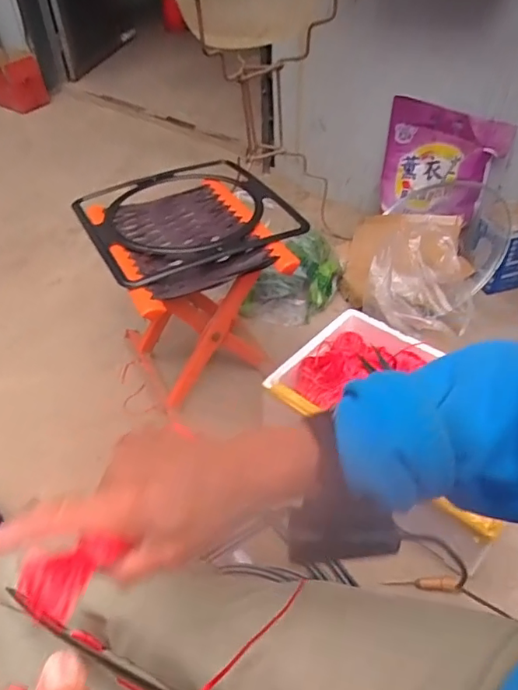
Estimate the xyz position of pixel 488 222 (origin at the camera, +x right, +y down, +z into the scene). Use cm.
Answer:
(50.4, -26.9, 112.4)

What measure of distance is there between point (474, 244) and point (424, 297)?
0.826 ft

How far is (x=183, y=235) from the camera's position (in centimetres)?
85.1

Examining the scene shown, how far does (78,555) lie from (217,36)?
103.4 centimetres

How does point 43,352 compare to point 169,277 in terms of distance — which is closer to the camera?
point 169,277

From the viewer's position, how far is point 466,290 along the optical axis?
1010 mm

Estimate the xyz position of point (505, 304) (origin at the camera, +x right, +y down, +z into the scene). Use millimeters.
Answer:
(576, -94, 1195)

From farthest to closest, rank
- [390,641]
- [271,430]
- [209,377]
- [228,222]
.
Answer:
[209,377], [228,222], [390,641], [271,430]

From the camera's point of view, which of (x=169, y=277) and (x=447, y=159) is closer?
(x=169, y=277)

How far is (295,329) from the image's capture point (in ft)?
3.865

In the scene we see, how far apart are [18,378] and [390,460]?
39.35 inches

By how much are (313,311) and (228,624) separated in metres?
0.853

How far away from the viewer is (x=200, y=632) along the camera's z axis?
395 mm

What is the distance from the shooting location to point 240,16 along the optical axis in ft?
3.172

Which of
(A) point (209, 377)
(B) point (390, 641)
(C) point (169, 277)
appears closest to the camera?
(B) point (390, 641)

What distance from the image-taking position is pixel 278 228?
3.789 ft

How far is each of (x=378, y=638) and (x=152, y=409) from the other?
67.3 centimetres

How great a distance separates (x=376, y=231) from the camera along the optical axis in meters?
1.201

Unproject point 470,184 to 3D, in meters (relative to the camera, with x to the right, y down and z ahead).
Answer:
(0.461, -0.350, 1.112)

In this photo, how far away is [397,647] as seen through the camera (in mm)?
370

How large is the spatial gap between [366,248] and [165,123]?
1.149 m

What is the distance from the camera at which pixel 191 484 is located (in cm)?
31.4
